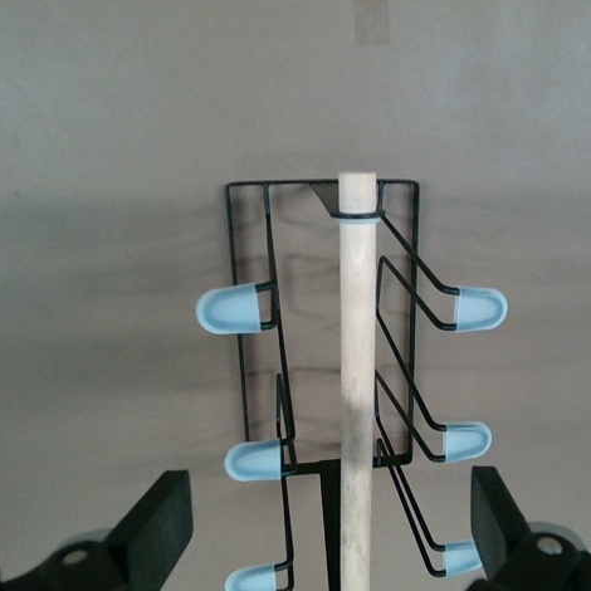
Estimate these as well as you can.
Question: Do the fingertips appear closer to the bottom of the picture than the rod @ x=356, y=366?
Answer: Yes

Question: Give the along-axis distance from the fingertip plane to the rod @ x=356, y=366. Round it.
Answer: 3 cm

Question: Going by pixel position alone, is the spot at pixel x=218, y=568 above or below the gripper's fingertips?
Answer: Below

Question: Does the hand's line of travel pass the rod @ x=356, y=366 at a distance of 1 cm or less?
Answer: No

